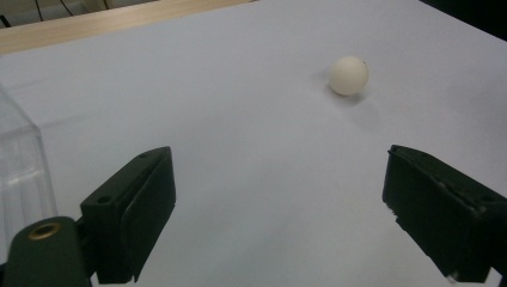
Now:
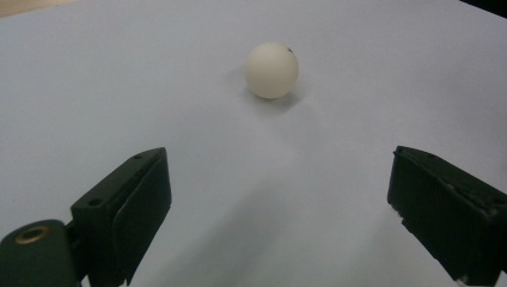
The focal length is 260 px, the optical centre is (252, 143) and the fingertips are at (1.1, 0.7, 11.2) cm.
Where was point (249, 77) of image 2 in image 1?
[332, 78]
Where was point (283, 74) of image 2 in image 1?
[358, 78]
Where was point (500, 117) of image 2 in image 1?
out of view
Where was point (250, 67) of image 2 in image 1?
[334, 71]
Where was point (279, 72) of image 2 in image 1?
[355, 76]
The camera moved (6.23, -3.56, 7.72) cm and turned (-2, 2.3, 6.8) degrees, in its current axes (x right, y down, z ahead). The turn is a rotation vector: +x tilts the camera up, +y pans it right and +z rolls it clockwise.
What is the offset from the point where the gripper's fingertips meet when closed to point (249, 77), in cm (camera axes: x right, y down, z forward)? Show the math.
Same point in image 1: (332, 78)
Lens distortion: small
With the camera's turn undone = (332, 78) rotated by (2, -2.3, -6.8) degrees = (313, 61)
Disparity in x = 313 - 249 = 64 px
Pixels from centre = 313 - 252 = 61 px
Depth = (focal length * move right - pixels from centre * move ahead) / disparity = (260 * 6.23 - 61 * 7.72) / 64 = (1619.8 - 470.92) / 64 = 1148.88 / 64 = 18.0 cm
Right of the camera = (x - centre x) * depth / focal length = (249 - 252) * 18.0 / 260 = -0.2 cm
Down from the camera = (y - centre y) * depth / focal length = (77 - 143) * 18.0 / 260 = -4.6 cm
From the fingertips = (right, down, depth) - fingertips = (-0.2, -4.6, 18.0) - (1.1, 0.7, 11.2) = (-1.3, -5.3, 6.8) cm
Would the fingertips close on that exact spot? no
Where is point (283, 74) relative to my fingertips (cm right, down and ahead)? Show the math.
Same point in image 1: (358, 78)
Lens distortion: small
With the camera's turn undone = (358, 78) rotated by (2, -2.3, -6.8) degrees = (338, 58)
Disparity in x = 338 - 283 = 55 px
Pixels from centre = 338 - 252 = 86 px
Depth = (focal length * move right - pixels from centre * move ahead) / disparity = (260 * 6.23 - 86 * 7.72) / 55 = (1619.8 - 663.92) / 55 = 955.88 / 55 = 17.4 cm
Right of the camera = (x - centre x) * depth / focal length = (283 - 252) * 17.4 / 260 = 2.1 cm
Down from the camera = (y - centre y) * depth / focal length = (74 - 143) * 17.4 / 260 = -4.6 cm
From the fingertips = (right, down, depth) - fingertips = (2.1, -4.6, 17.4) - (1.1, 0.7, 11.2) = (1.0, -5.3, 6.2) cm
Would the fingertips close on that exact spot? no
